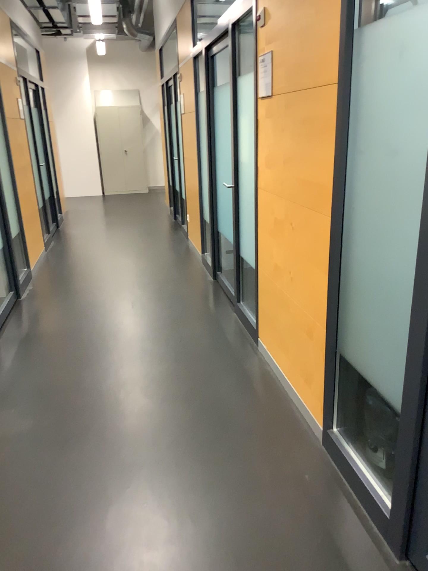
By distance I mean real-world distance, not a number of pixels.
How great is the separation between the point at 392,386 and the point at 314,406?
75 cm

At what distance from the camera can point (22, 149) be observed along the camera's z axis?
4656mm

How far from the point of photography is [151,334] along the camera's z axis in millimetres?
3477

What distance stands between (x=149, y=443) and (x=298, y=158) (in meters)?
1.52

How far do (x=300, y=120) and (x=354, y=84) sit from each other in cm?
43

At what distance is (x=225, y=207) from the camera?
4.12 m

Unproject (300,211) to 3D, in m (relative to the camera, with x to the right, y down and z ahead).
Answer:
(0.41, -0.32, 2.22)

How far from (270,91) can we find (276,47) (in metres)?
0.20

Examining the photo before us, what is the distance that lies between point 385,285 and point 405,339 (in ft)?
0.72

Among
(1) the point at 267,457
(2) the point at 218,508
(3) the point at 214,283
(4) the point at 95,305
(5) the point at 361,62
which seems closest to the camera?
(5) the point at 361,62

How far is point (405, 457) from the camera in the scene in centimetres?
148

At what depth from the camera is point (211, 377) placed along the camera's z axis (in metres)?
2.87

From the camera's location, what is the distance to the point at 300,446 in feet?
7.32

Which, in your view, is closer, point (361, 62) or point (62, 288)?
point (361, 62)

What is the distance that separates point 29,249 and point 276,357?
3.11 m

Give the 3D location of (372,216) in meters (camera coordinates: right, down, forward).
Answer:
(0.55, -0.22, 1.64)

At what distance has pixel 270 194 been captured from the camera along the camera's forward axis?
8.23 feet

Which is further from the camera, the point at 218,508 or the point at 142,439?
the point at 142,439

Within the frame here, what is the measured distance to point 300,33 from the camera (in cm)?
207

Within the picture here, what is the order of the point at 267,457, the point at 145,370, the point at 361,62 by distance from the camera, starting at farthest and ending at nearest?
the point at 145,370
the point at 267,457
the point at 361,62

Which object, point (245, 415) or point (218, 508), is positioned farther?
point (245, 415)

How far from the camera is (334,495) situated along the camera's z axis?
191 centimetres

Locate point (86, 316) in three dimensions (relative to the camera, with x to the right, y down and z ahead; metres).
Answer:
(-1.02, 0.30, 3.83)
